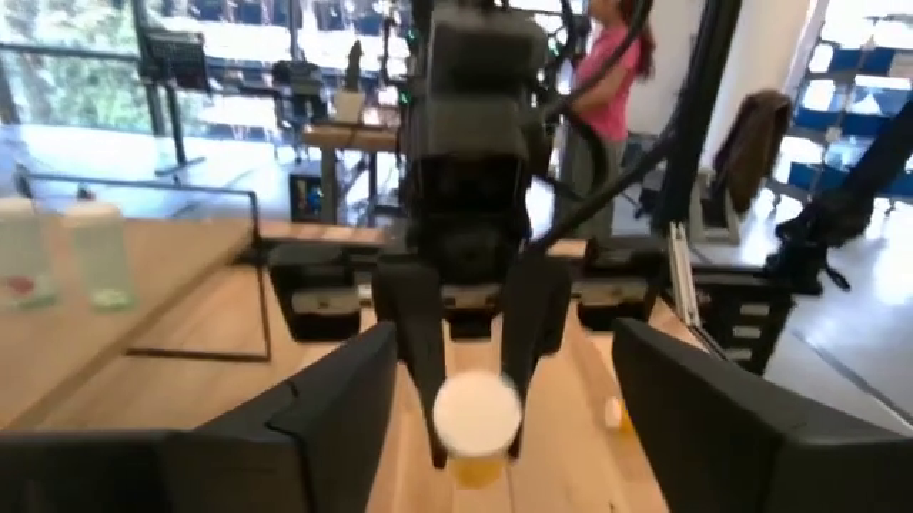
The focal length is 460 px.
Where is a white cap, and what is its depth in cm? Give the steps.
Location: (477, 412)
Opposite edges: (432, 413), (521, 413)
Size in the image = 521 - 432 = 89 px
True size ≈ 2.7 cm
Distance = focal length × true size / size in the image = 460 × 2.7 / 89 = 14.0 cm
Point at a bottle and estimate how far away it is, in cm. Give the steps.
Location: (26, 277)
Opposite edges: (28, 200), (28, 307)
Size in the image = 307 - 200 = 107 px
True size ≈ 6.3 cm
Distance = focal length × true size / size in the image = 460 × 6.3 / 107 = 27.1 cm
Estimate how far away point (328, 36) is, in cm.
344.9
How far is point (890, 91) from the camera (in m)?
3.511
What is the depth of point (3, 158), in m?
3.248
